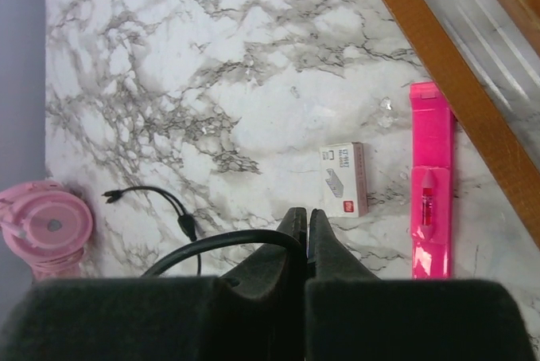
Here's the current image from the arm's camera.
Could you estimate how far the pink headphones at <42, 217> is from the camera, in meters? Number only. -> 0.481
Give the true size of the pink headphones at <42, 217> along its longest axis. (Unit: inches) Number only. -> 5.7
